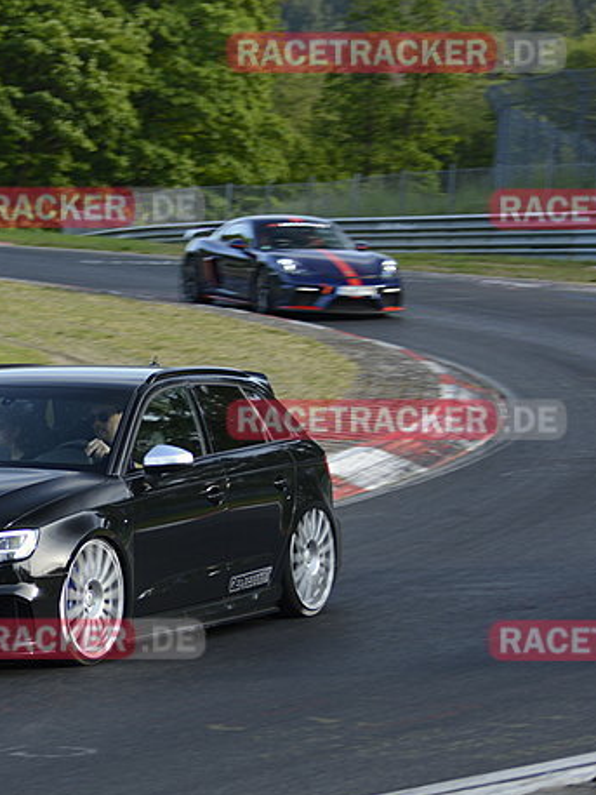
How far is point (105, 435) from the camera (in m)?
19.859
